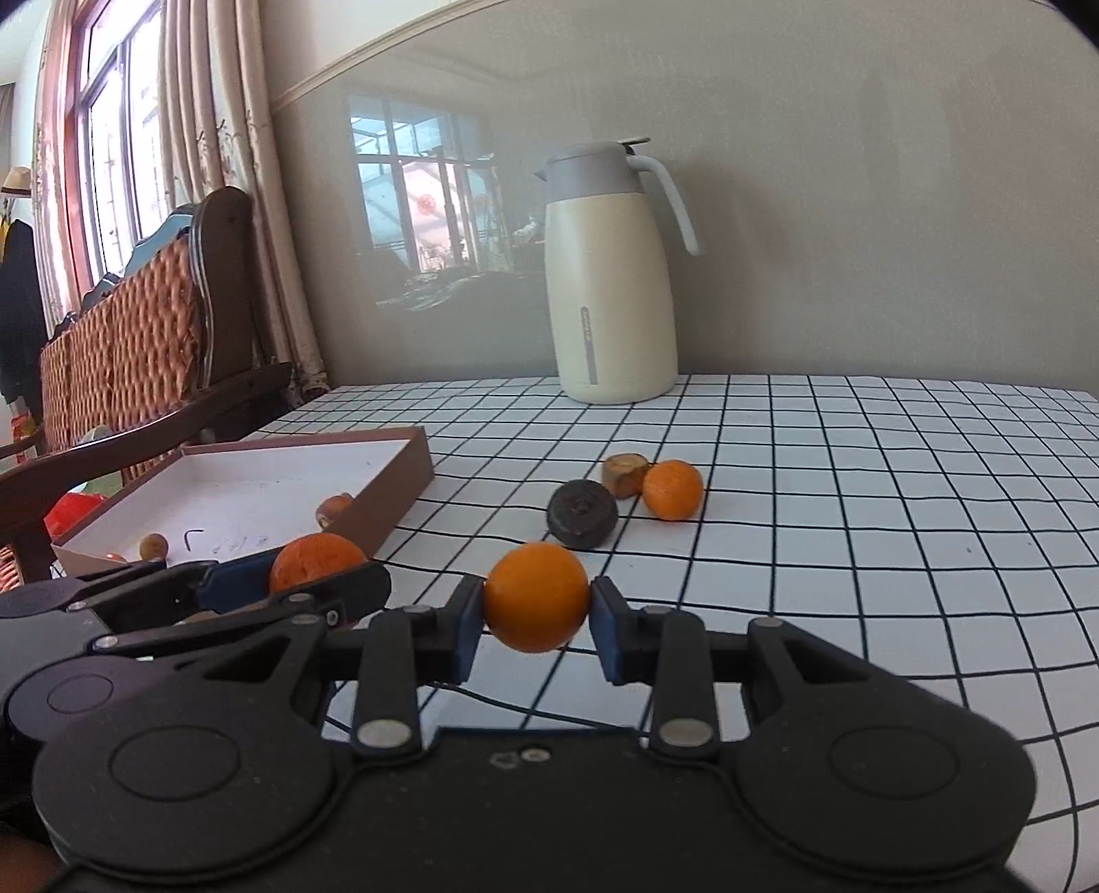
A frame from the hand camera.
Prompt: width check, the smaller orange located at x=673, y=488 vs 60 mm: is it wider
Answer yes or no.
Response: No.

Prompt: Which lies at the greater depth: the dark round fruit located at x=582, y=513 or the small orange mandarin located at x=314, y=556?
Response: Looks like the dark round fruit.

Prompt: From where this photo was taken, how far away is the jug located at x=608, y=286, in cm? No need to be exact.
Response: 48 cm or so.

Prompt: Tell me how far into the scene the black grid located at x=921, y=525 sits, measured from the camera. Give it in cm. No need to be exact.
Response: 25 cm from the camera.

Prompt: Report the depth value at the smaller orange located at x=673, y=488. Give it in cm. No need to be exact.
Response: Somewhere near 30 cm.

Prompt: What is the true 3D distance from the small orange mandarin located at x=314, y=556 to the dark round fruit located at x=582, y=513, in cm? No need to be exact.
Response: Roughly 16 cm in a straight line.

